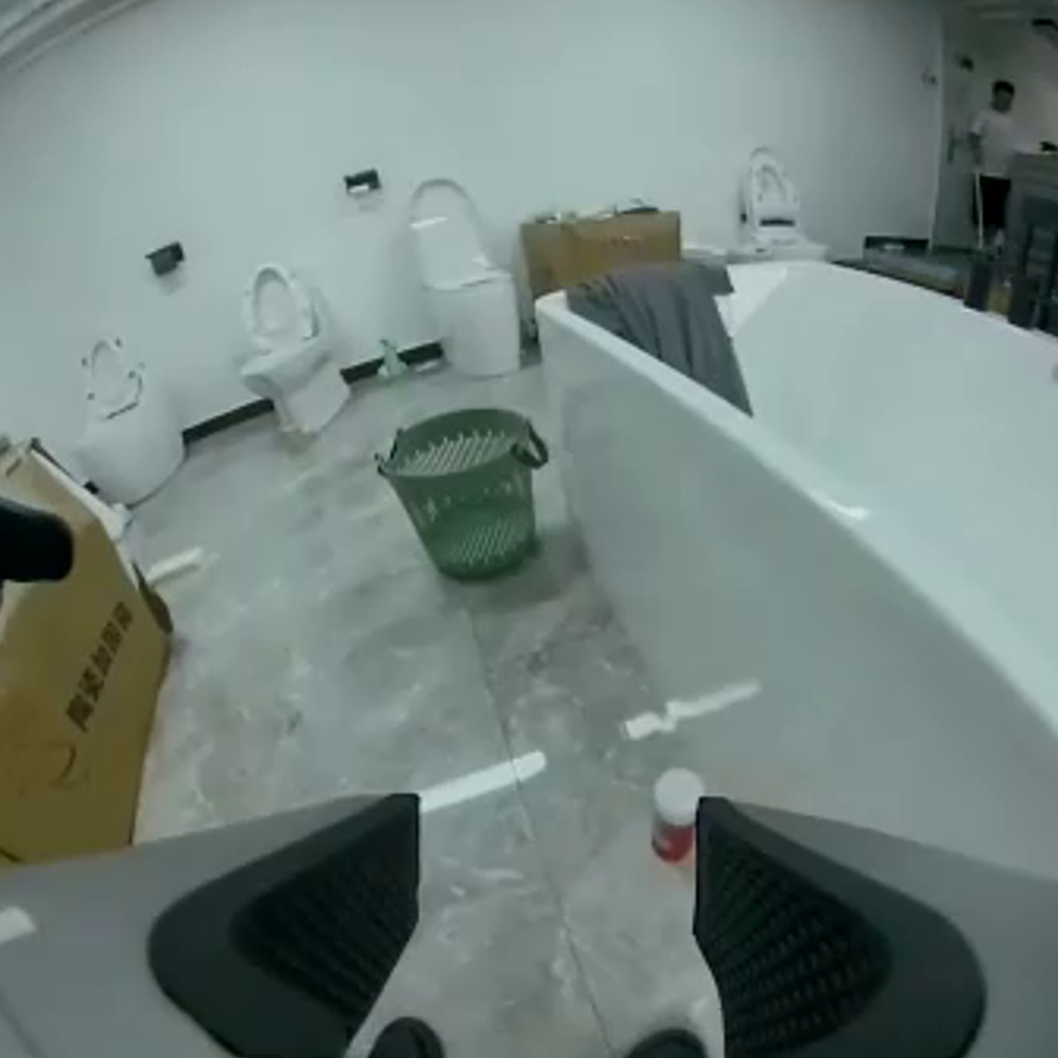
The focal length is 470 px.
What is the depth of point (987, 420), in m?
0.626
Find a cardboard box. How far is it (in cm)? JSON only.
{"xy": [565, 250], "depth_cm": 193.5}
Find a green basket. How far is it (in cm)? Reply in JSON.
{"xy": [458, 473], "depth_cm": 90.9}
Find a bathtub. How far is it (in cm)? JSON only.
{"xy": [984, 602], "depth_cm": 19.9}
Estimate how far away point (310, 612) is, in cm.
113.3
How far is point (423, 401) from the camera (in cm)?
215.3
